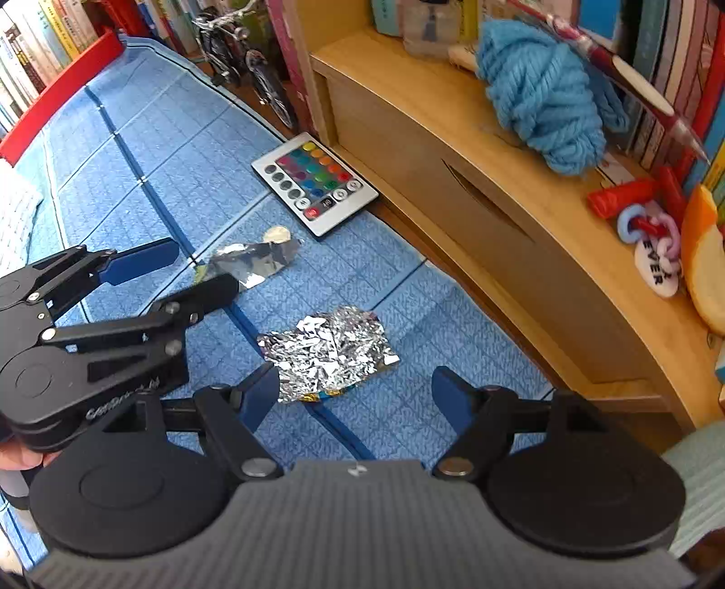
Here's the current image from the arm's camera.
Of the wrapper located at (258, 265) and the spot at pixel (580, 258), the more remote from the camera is the wrapper located at (258, 265).
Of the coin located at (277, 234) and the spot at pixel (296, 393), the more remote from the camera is the coin located at (277, 234).
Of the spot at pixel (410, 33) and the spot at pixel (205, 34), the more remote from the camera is the spot at pixel (205, 34).
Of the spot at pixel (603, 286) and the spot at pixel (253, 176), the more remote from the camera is the spot at pixel (253, 176).
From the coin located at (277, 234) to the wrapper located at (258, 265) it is 2.5 centimeters.
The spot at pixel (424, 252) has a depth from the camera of 20.4 centimeters.
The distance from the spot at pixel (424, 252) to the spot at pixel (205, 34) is 27.1 centimeters.
